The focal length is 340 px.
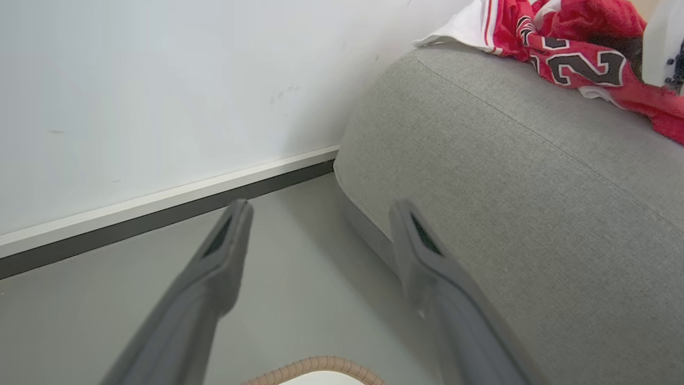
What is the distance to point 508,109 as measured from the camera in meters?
0.385

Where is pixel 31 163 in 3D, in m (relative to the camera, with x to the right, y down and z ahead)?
(-0.336, -0.031, 0.337)

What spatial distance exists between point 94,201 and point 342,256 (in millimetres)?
382

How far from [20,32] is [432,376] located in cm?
60.5

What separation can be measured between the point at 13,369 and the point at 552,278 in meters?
0.574

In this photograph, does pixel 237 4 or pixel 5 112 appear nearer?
pixel 5 112

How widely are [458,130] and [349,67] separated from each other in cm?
26.4

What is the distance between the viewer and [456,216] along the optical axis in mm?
414

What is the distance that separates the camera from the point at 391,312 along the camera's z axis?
0.547 metres

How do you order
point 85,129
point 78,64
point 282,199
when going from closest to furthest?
point 78,64 < point 85,129 < point 282,199

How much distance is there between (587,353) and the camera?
35.1 centimetres

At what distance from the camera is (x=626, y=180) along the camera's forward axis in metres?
0.331

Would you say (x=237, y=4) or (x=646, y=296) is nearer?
(x=646, y=296)

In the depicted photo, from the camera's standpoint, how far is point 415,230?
0.093 m

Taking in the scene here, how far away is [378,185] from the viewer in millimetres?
491

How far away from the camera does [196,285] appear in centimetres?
7.6

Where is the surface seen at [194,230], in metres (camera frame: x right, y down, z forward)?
(-0.237, 0.061, 0.538)

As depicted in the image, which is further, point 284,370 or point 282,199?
point 282,199

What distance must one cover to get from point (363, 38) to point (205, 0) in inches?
11.00

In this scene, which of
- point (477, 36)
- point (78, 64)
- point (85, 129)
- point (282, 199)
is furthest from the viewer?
point (282, 199)

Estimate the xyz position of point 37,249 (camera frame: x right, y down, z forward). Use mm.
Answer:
(-389, 74, 401)

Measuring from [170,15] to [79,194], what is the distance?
0.810 feet

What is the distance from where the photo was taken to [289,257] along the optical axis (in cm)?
56.3
